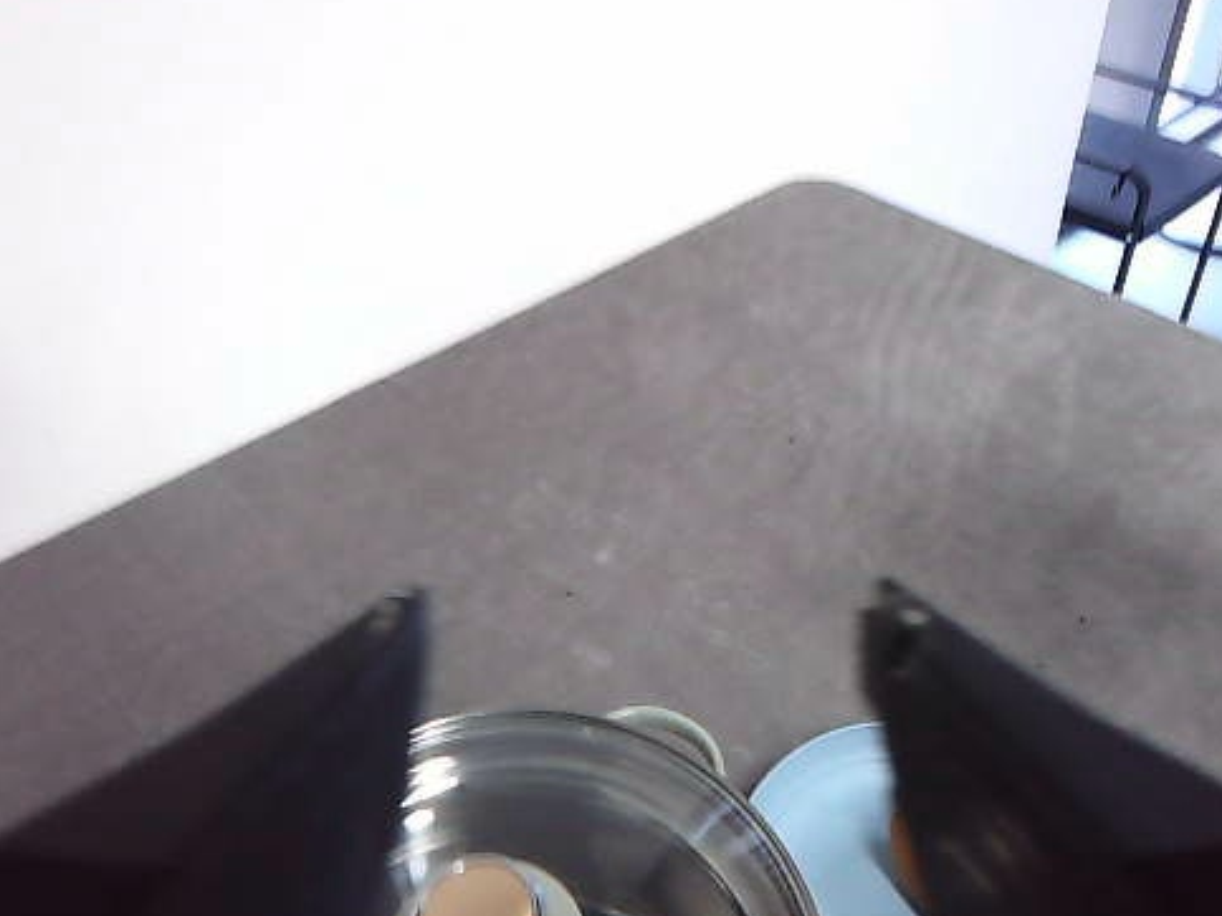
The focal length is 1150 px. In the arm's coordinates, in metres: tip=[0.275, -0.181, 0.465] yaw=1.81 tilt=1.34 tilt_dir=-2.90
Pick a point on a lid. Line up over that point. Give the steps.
Lid: pixel (580, 803)
Spot straight below the gripper: below the picture
Error right in the picture ~ -0.034 m
Error up in the picture ~ 0.219 m
Picture right, in the arm's axes = (cos(yaw), sin(yaw)) = (cos(1.81), sin(1.81)) = (-0.237, 0.972)
Picture up, in the arm's axes = (-sin(yaw), cos(yaw)) = (-0.972, -0.237)
Move = error right * picture right + error up * picture up = -0.034 * (-0.237, 0.972) + 0.219 * (-0.972, -0.237) = (-0.205, -0.085) m
Goal = tip + move = (0.275, -0.181) + (-0.205, -0.085) = (0.070, -0.266) m
Distance to move = sqrt((-0.205)**2 + (-0.085)**2) = 0.222 m
Lined up before the move (within 0.02 m)? 0.222 >= 0.02, so no
